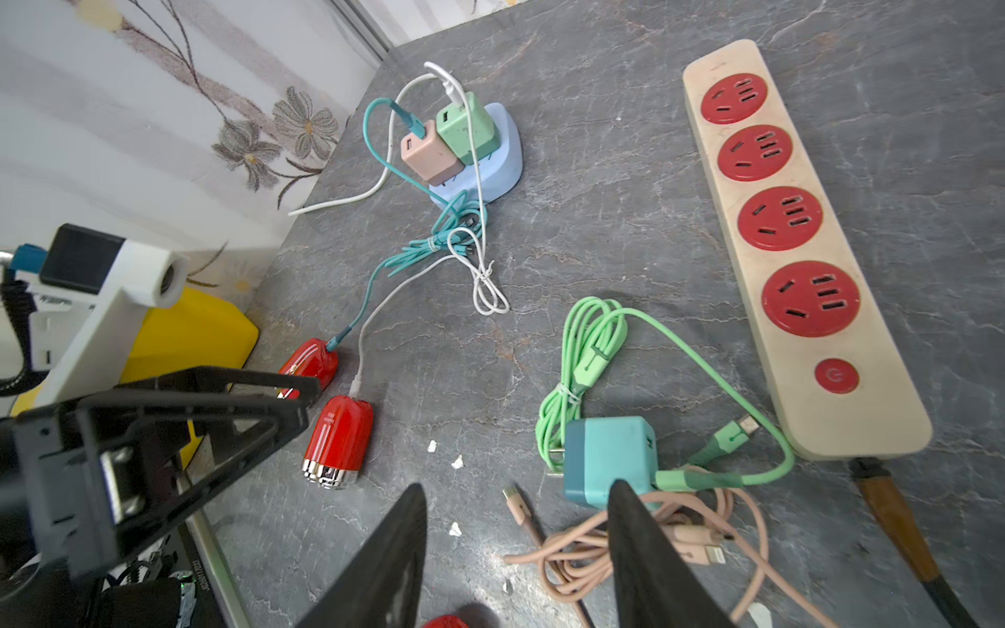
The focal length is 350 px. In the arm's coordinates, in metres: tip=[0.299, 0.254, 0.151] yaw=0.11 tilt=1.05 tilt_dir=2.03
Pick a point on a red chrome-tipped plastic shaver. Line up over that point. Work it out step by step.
Red chrome-tipped plastic shaver: pixel (337, 440)
Going straight down, the gripper lands at: (637, 508)
Error right in the image ≈ -0.235 m
Error up in the image ≈ 0.045 m
Image right, in the arm's axes = (cos(yaw), sin(yaw)) = (cos(0.11), sin(0.11)) = (0.994, 0.110)
Image up, in the arm's axes = (-sin(yaw), cos(yaw)) = (-0.110, 0.994)
Move = error right × image right + error up × image up = -0.235 × (0.994, 0.110) + 0.045 × (-0.110, 0.994) = (-0.239, 0.019) m
New position = tip + move = (0.299, 0.254) + (-0.239, 0.019) = (0.060, 0.273) m
Distance to move = √((-0.239)² + 0.019²) = 0.240 m
Lined up to begin with (within 0.02 m)? 0.240 ≥ 0.02, so no
